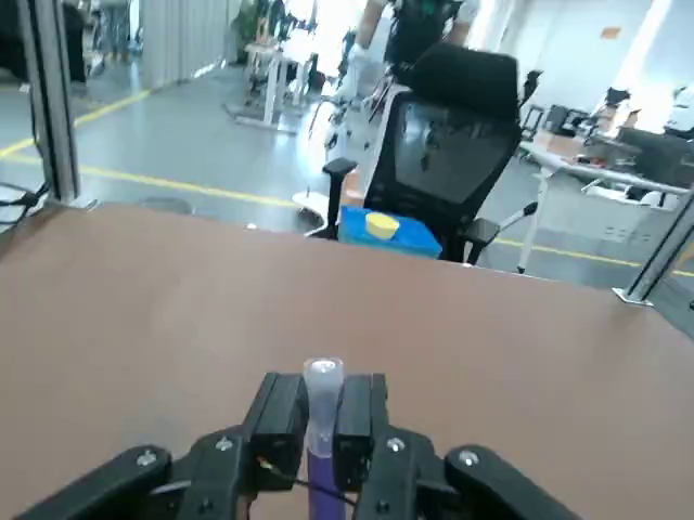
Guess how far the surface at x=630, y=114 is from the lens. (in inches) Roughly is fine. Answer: 159 in
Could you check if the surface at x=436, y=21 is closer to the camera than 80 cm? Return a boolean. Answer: False
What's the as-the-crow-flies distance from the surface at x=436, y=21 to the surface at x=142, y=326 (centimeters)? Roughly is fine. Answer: 192 cm
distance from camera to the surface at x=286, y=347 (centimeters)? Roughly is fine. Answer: 54 cm
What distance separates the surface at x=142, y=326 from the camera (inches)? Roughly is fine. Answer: 20 in
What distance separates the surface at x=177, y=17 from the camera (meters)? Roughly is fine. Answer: 4.54 m
